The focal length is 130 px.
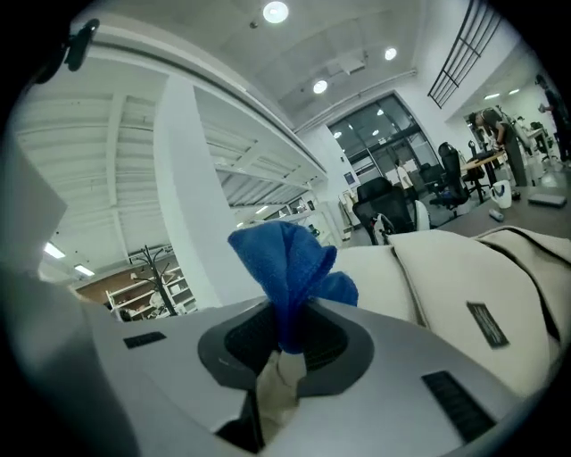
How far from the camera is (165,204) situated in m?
0.46

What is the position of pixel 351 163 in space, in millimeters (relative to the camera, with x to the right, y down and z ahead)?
(2578, -2661, 4852)

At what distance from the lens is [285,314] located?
0.08 metres

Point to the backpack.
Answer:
(472, 276)

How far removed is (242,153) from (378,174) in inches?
196.77

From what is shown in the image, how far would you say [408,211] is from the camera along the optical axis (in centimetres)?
99.8

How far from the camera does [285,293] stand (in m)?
0.09

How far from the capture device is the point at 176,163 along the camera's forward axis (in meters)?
0.40

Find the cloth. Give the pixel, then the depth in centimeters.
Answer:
[287,268], 9.3 centimeters

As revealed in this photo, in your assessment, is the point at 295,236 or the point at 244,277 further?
the point at 244,277

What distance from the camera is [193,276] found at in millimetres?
440

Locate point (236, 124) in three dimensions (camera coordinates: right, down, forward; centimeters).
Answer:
(-58.4, -118.8, 124.3)

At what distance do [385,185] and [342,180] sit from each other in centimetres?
427.6

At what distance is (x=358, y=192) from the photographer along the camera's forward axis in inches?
47.82

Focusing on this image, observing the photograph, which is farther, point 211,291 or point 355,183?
point 355,183

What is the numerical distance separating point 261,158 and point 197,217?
257.3cm

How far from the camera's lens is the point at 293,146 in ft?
7.23

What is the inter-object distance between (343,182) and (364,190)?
13.884ft

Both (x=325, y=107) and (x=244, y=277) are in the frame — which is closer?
(x=244, y=277)
